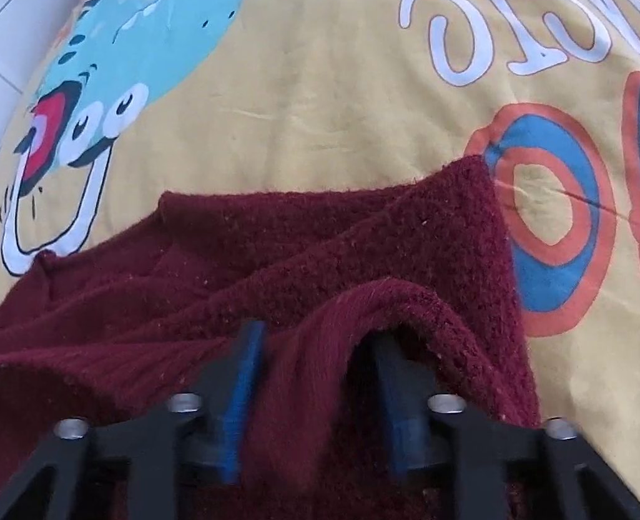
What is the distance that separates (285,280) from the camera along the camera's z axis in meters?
0.162

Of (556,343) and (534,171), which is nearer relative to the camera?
(556,343)

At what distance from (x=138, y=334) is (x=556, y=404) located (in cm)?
20.1

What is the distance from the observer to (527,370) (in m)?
0.117

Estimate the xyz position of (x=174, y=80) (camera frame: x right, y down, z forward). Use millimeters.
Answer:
(-137, -166, 314)

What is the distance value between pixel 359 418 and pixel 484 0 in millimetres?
271

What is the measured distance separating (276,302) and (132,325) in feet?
0.325

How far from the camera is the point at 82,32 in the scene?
56.7cm

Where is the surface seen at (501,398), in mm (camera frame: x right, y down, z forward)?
(55, 43, 104)

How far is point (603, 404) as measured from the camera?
11.6 cm

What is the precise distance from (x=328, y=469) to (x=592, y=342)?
11.5 centimetres

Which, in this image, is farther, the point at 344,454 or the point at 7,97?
the point at 7,97

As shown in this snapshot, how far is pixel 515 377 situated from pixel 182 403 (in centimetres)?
10.4

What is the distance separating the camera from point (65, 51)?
1.766ft

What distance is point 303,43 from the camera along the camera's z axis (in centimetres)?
25.5

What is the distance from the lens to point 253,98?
0.255 metres

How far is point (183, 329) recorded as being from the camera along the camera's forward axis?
16.9cm

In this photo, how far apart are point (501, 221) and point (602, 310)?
62 millimetres

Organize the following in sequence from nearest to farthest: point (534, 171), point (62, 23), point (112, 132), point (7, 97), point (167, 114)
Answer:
point (534, 171)
point (167, 114)
point (112, 132)
point (7, 97)
point (62, 23)

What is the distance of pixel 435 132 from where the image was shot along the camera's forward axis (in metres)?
0.190

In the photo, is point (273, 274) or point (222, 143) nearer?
point (273, 274)

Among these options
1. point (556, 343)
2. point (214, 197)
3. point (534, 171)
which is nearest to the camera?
point (556, 343)

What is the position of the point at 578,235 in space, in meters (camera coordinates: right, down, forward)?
(0.115, -0.009, 0.144)
